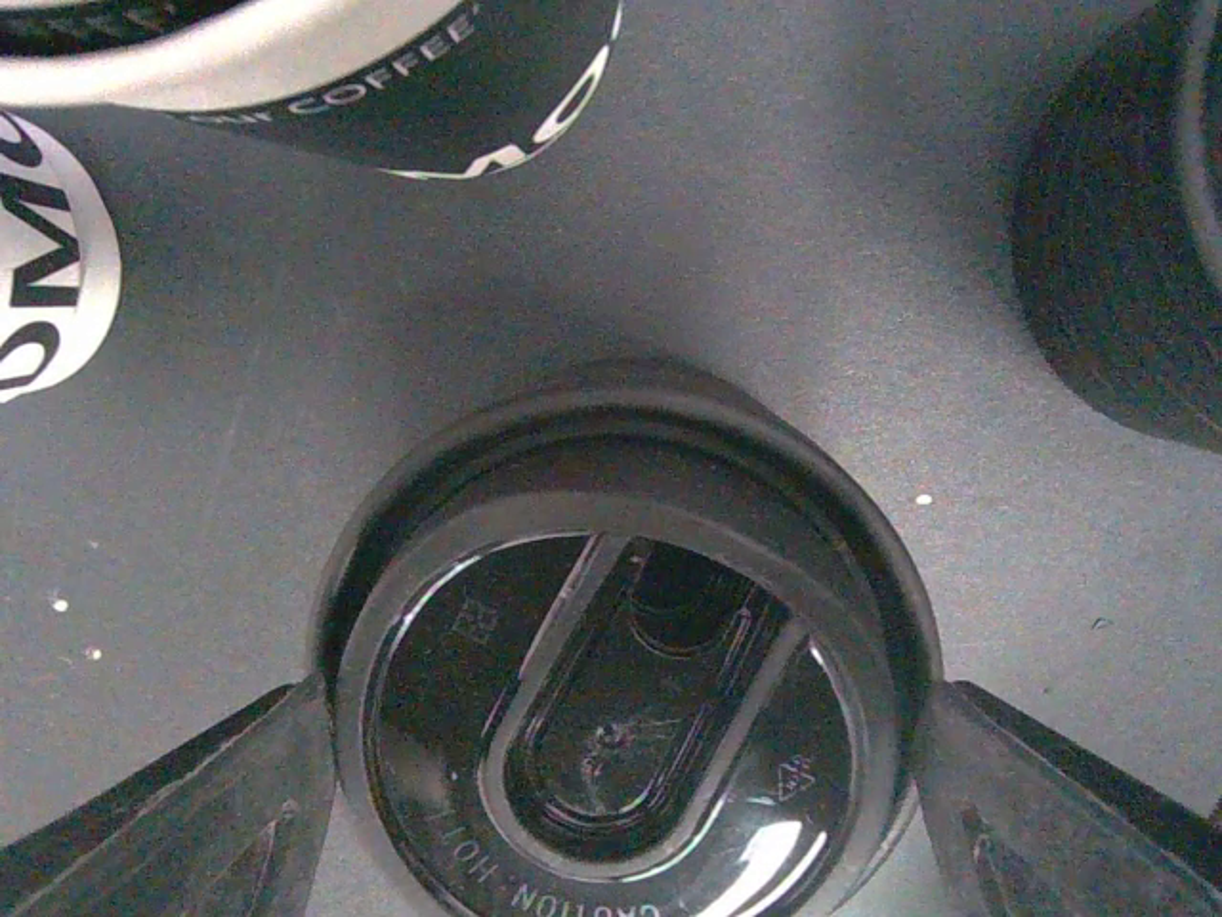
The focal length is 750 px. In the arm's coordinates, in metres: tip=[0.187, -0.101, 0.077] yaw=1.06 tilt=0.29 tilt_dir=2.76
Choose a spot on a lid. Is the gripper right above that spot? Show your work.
Lid: at (621, 688)
Where the gripper would land: (625, 721)
Offset right in the picture: about -0.001 m
Offset up in the picture: about 0.005 m
Picture right, in the arm's axes = (cos(yaw), sin(yaw)) = (cos(1.06), sin(1.06)) = (0.489, 0.872)
Picture up, in the arm's axes = (-sin(yaw), cos(yaw)) = (-0.872, 0.489)
Move = offset right * picture right + offset up * picture up = -0.001 * (0.489, 0.872) + 0.005 * (-0.872, 0.489) = (-0.005, 0.002) m
Goal = tip + move = (0.187, -0.101) + (-0.005, 0.002) = (0.182, -0.099) m
Length of the move = sqrt((-0.005)^2 + 0.002^2) = 0.005 m
Lined up (within 0.02 m)? 0.005 < 0.02, so yes
